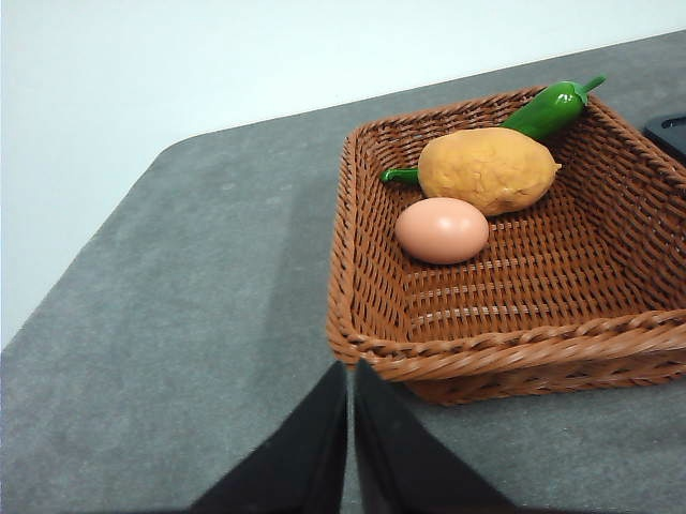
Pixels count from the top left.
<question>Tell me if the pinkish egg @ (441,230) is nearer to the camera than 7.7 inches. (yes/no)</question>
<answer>No</answer>
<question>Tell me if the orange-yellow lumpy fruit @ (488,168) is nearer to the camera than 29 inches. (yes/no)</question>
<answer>Yes</answer>
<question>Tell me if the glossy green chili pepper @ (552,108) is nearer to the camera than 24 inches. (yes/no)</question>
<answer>Yes</answer>
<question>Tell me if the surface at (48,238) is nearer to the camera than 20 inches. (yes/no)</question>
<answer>No</answer>
